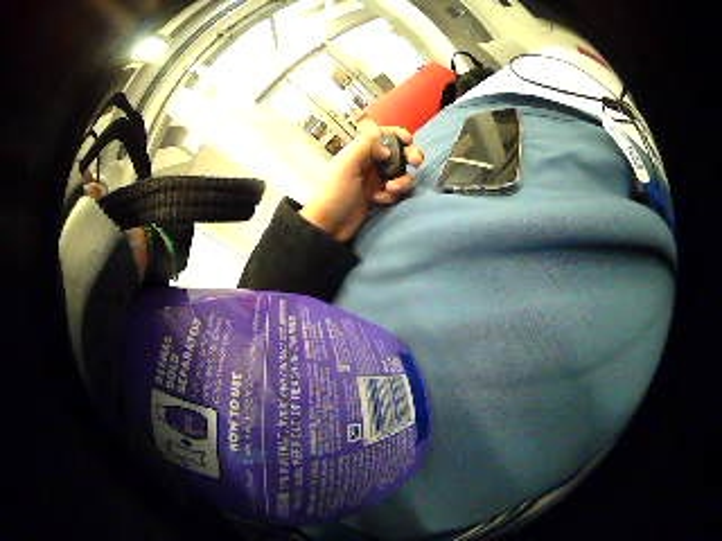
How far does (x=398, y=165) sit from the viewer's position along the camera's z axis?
21.2 cm

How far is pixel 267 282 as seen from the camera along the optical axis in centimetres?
18.0

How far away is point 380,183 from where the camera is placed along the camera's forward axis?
0.237m

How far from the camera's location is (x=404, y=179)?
212 mm
